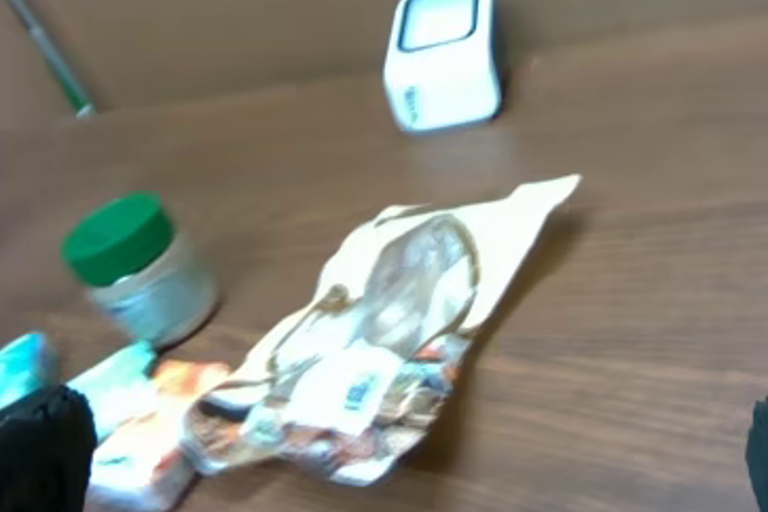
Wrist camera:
- the packet at pixel (x=331, y=398) horizontal side vs hand: left
